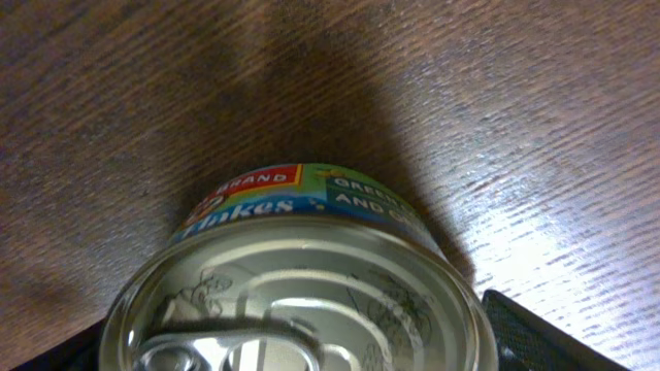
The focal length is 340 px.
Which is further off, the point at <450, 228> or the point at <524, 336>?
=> The point at <450, 228>
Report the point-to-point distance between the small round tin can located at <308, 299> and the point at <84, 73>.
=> 7.1 centimeters
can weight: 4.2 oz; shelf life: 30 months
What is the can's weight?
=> The can weighs 4.2 oz.
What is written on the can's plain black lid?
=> The lid isn't plain black; it is silvery metal with a pull tab.
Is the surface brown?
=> Yes, it's brown.
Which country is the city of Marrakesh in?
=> Morocco
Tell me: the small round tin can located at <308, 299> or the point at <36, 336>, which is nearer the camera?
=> The small round tin can located at <308, 299>
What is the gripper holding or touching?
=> It seems to be at the sides of a metal can, though it's unclear whether it is gripping it.
